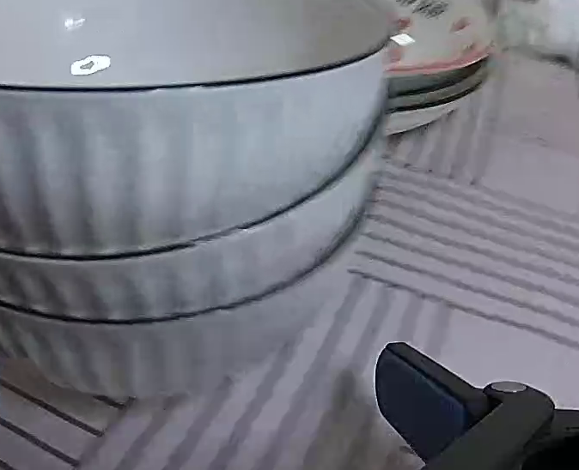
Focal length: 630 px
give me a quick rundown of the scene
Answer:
A stack of pale ribbed bowls with dark rims fills the left side, sitting on a striped surface. Another stack of dishes with a reddish pattern is behind it at the top right. Part of the dark gripper shows in the bottom right corner.
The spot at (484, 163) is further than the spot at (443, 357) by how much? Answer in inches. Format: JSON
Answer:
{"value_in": 3.6}
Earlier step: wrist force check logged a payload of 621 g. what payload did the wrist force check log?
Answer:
It logged 621 g.
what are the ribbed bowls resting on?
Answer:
a striped surface
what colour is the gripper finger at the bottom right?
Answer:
It's black or very dark.
